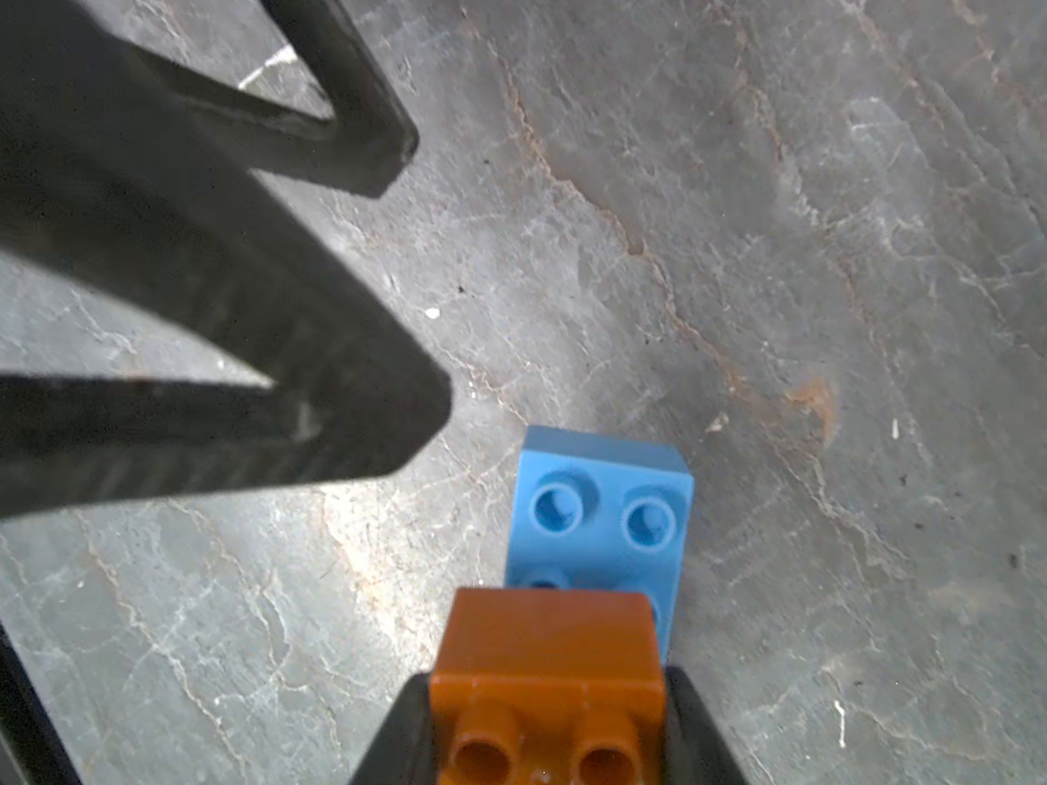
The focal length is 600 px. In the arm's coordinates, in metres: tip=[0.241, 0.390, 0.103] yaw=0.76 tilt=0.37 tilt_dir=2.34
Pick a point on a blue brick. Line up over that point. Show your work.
Blue brick: at (603, 492)
Spot straight below the gripper: (546, 701)
Error right in the image ≈ 0.010 m
Error up in the image ≈ 0.026 m
Image right, in the arm's axes = (cos(yaw), sin(yaw)) = (cos(0.76), sin(0.76)) = (0.725, 0.689)
Image up, in the arm's axes = (-sin(yaw), cos(yaw)) = (-0.689, 0.725)
Move = error right * image right + error up * image up = 0.010 * (0.725, 0.689) + 0.026 * (-0.689, 0.725) = (-0.011, 0.026) m
New position = tip + move = (0.241, 0.390) + (-0.011, 0.026) = (0.230, 0.416) m
Length of the move = sqrt((-0.011)^2 + 0.026^2) = 0.028 m
Lined up before moving (within 0.02 m)? 0.028 >= 0.02, so no
